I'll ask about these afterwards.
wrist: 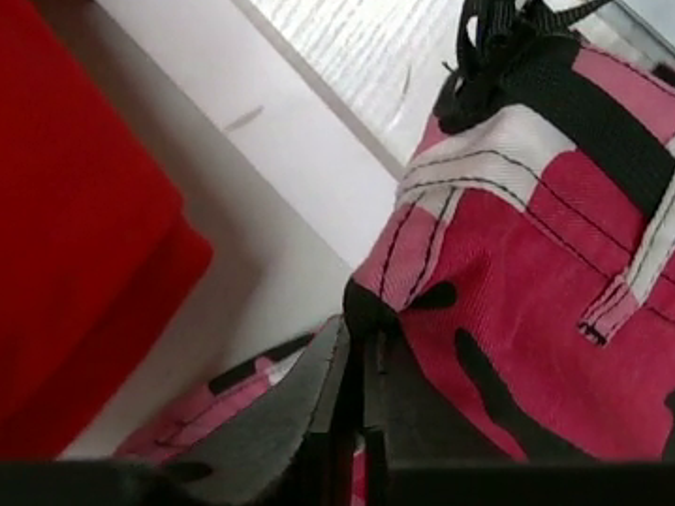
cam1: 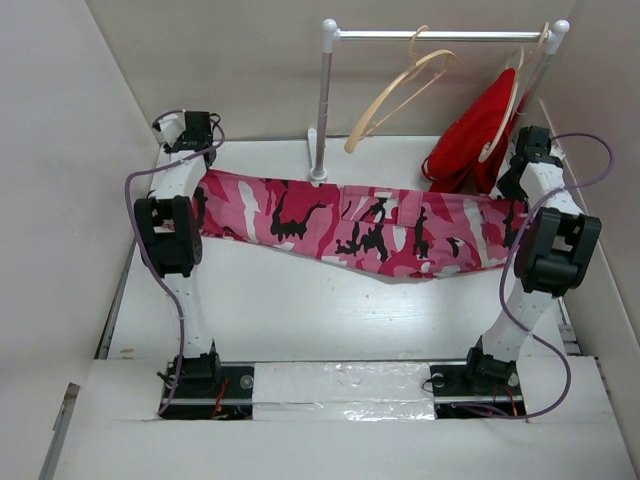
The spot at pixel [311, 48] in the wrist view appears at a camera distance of 22.5 cm.
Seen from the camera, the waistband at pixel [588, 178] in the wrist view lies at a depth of 19.8 cm.
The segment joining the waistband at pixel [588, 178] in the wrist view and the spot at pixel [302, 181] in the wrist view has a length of 8.1 cm.
